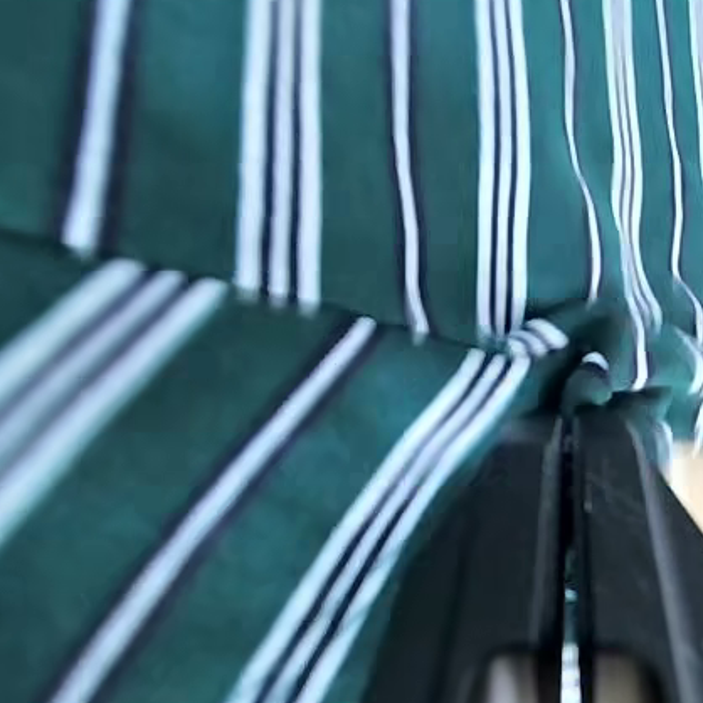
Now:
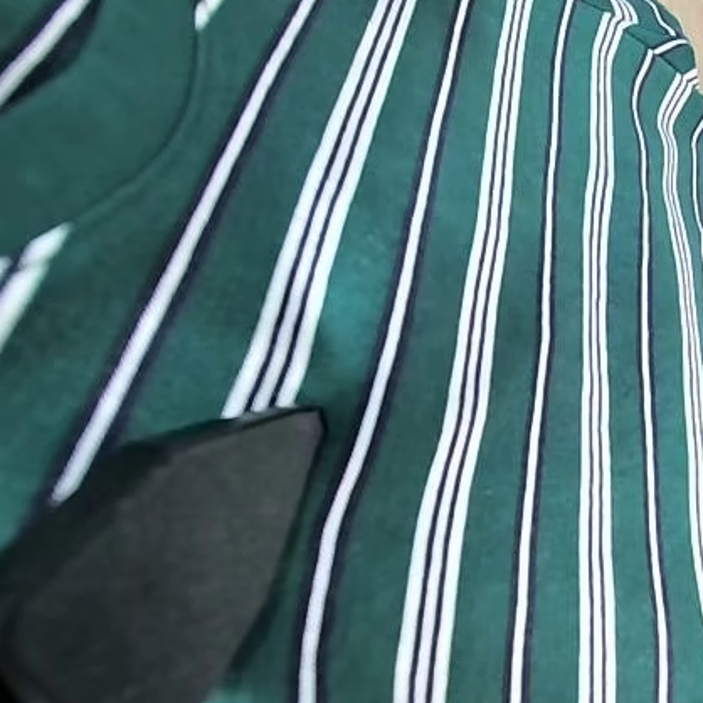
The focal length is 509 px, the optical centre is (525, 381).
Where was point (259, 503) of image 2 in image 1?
on the gripper
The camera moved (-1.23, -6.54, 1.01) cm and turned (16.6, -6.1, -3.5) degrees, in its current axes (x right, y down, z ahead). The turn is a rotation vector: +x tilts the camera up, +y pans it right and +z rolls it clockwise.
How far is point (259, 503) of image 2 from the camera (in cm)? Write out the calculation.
In image 1: it moves with the camera, so can't triangulate
Depth ≈ 7.1 cm
